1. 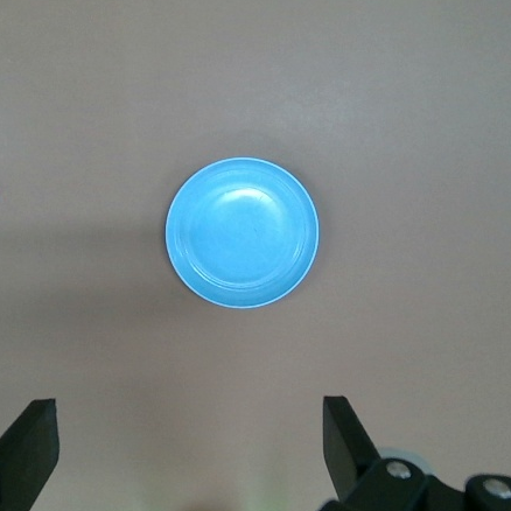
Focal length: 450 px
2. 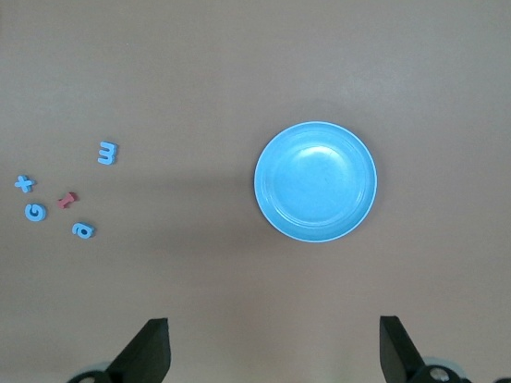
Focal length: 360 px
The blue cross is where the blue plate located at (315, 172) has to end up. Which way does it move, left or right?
left
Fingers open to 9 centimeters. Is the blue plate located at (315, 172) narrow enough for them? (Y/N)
N
